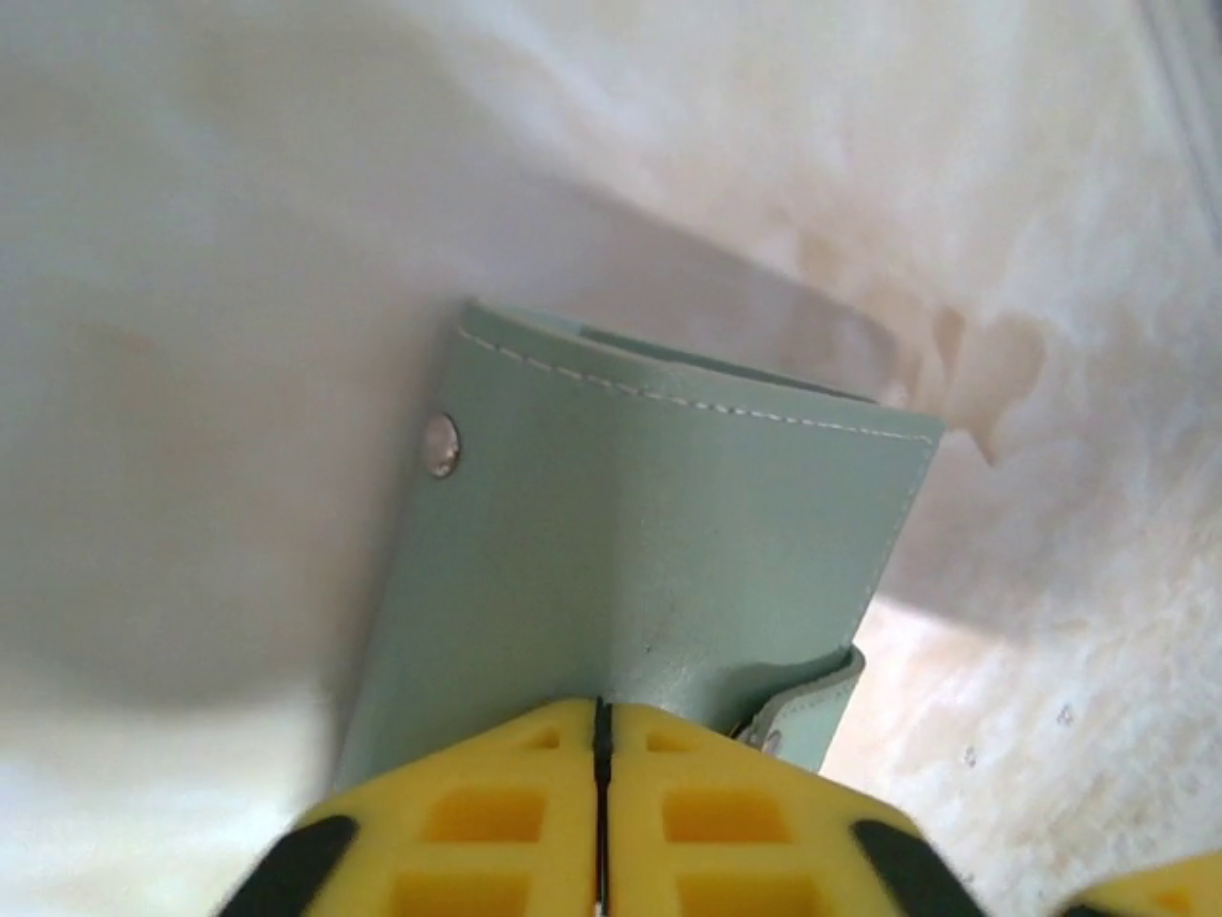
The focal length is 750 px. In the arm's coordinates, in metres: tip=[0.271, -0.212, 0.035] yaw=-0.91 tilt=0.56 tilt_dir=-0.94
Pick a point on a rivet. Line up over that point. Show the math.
Rivet: at (442, 446)
Spot straight below the gripper: (529, 644)
Offset right in the image ≈ -0.012 m
Offset up in the image ≈ 0.038 m
Image right, in the arm's axes = (cos(yaw), sin(yaw)) = (cos(-0.91), sin(-0.91)) = (0.614, -0.790)
Image up, in the arm's axes = (-sin(yaw), cos(yaw)) = (0.790, 0.614)
Move = offset right · image right + offset up · image up = -0.012 · (0.614, -0.790) + 0.038 · (0.790, 0.614) = (0.023, 0.033) m
New position = tip + move = (0.271, -0.212) + (0.023, 0.033) = (0.294, -0.179) m
Length of the move = √(0.023² + 0.033²) = 0.040 m
Lined up to begin with (within 0.02 m)? 0.040 ≥ 0.02, so no
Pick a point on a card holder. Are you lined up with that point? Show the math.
Card holder: at (650, 545)
Spot straight below the gripper: (529, 644)
Offset right in the image ≈ 0.007 m
Offset up in the image ≈ 0.026 m
Image right, in the arm's axes = (cos(yaw), sin(yaw)) = (cos(-0.91), sin(-0.91)) = (0.614, -0.790)
Image up, in the arm's axes = (-sin(yaw), cos(yaw)) = (0.790, 0.614)
Move = offset right · image right + offset up · image up = 0.007 · (0.614, -0.790) + 0.026 · (0.790, 0.614) = (0.025, 0.010) m
New position = tip + move = (0.271, -0.212) + (0.025, 0.010) = (0.296, -0.202) m
Length of the move = √(0.025² + 0.010²) = 0.027 m
Lined up (within 0.02 m)? 0.027 ≥ 0.02, so no
